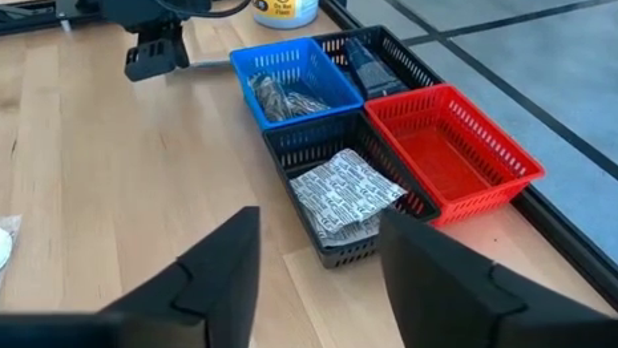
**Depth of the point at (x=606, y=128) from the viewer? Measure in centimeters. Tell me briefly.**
The camera sees the point at (x=606, y=128) at a depth of 184.0 centimeters.

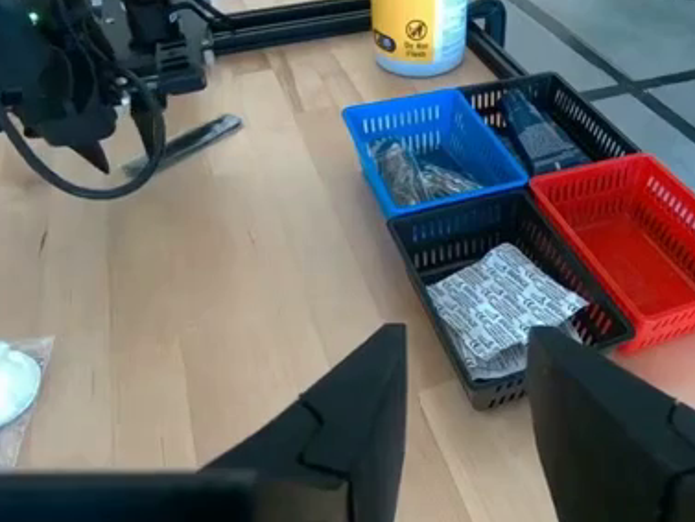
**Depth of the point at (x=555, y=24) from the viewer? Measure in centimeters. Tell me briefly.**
The camera sees the point at (x=555, y=24) at a depth of 262.0 centimeters.

